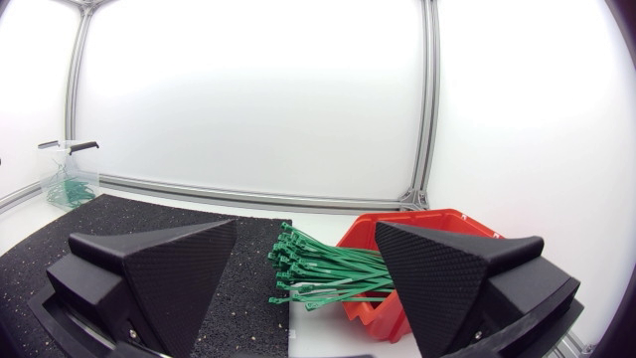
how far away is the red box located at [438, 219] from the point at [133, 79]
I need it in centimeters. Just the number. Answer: 91.5
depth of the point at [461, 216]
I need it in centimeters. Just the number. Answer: 31.8
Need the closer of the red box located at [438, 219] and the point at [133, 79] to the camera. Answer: red box located at [438, 219]
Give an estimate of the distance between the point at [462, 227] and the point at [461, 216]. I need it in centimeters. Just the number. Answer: 2.5
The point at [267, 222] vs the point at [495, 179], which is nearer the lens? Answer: point at [495, 179]
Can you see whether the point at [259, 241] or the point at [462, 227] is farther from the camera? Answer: point at [259, 241]
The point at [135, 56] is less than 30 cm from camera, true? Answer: nope
